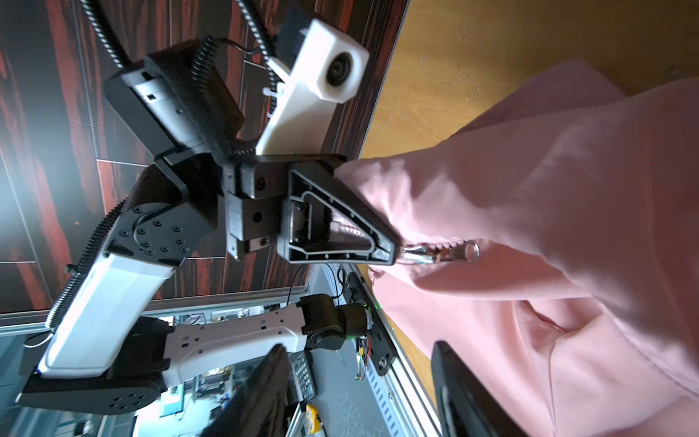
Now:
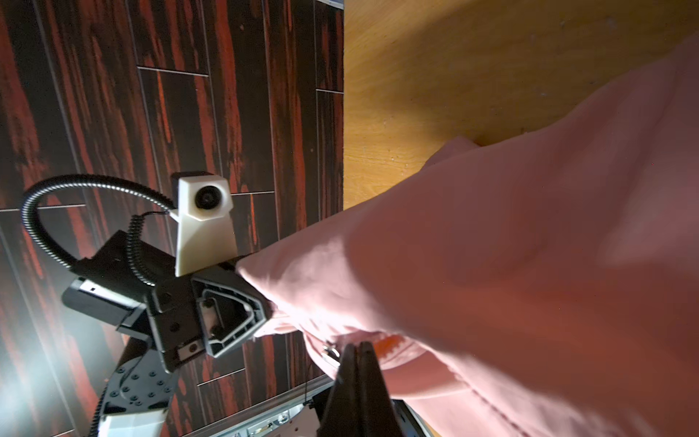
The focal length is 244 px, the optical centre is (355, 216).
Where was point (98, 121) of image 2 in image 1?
out of view
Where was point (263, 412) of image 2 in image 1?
[231, 301]
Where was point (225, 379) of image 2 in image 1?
[203, 261]
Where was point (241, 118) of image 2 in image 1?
out of view
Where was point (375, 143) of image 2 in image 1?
[441, 56]
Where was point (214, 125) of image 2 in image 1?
out of view
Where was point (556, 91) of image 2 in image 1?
out of view
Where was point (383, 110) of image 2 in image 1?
[469, 15]
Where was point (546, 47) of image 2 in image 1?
out of view
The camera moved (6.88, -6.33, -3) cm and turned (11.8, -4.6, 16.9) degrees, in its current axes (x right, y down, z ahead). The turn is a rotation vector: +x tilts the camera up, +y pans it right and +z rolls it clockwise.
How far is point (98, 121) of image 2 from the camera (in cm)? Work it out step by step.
Match in image 1: out of view, so can't triangulate
Depth by eye: about 43.3 cm
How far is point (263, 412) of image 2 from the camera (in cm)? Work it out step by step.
Match in image 1: (231, 301)
Lens distortion: small, but non-square pixels can throw off triangulation
Depth by eye: about 71.4 cm
